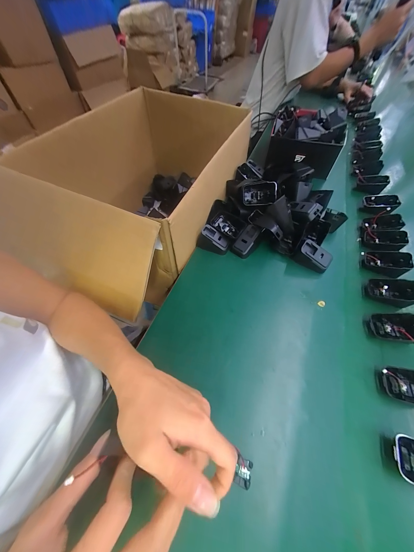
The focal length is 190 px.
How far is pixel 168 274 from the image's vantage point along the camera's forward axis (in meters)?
0.394

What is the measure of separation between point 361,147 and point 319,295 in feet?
2.192

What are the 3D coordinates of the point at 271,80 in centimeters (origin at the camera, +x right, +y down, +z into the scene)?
(31.5, -95.8, 92.3)

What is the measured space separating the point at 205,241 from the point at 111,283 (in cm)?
19.5

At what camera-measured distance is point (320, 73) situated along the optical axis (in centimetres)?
79.6

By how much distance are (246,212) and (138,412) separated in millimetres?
393

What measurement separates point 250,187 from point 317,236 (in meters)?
0.180

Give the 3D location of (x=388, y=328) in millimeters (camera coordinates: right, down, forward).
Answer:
(290, 84, 300)

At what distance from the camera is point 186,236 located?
0.358 m

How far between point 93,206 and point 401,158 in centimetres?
175.6

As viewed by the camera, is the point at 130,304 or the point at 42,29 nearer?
the point at 130,304

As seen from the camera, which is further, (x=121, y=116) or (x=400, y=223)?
(x=121, y=116)

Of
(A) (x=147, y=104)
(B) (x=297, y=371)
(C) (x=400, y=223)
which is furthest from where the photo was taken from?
(A) (x=147, y=104)

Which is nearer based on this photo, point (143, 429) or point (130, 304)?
point (143, 429)

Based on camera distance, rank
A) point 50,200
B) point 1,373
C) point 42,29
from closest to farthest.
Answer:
point 1,373, point 50,200, point 42,29

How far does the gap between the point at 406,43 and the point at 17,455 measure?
10.229 feet

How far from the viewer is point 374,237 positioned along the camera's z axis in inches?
16.20

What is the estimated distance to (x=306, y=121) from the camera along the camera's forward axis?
1.691ft

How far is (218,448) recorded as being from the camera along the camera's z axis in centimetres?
16.5

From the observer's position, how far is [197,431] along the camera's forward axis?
0.164 metres

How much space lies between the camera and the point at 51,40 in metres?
1.396

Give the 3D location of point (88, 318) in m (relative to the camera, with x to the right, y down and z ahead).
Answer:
(-0.168, 0.061, 0.267)

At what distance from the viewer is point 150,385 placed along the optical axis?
18.3 centimetres
